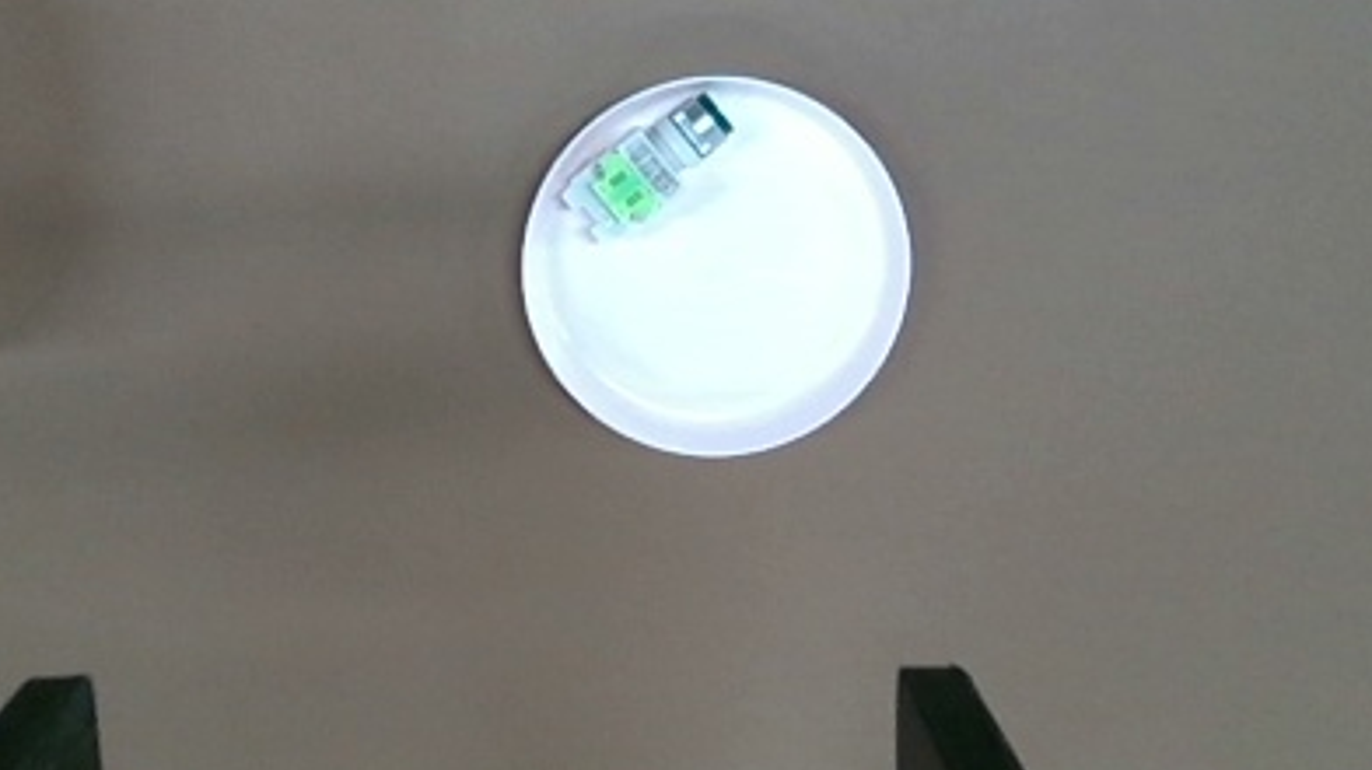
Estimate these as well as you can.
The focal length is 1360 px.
<question>Is the white plate @ (x=715, y=330) small enough across to fit a 30 cm opening? Yes or no?</question>
<answer>Yes.</answer>
<question>I want to know how far the white plate @ (x=715, y=330) is from the camera.</question>
<answer>66.2 cm.</answer>
